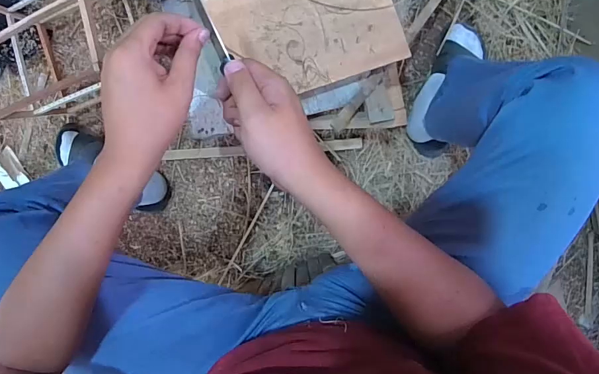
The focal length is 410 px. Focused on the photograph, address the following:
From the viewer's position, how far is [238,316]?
0.473 meters

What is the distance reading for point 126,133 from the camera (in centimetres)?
29.1

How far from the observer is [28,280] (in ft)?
0.933

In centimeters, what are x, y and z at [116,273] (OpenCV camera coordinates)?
(-20.0, 10.3, 41.6)

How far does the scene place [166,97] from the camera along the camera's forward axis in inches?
11.94

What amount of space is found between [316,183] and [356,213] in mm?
45

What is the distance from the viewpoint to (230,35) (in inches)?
21.56

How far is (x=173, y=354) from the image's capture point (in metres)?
0.419

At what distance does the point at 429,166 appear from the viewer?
83.2cm

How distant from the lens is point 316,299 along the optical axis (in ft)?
1.608

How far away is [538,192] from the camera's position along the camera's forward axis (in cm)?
34.4

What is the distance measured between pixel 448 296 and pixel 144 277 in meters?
0.324

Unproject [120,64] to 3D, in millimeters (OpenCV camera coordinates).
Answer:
(-138, -94, 283)

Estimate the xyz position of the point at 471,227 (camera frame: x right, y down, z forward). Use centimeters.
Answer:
(17.8, 4.6, 39.2)
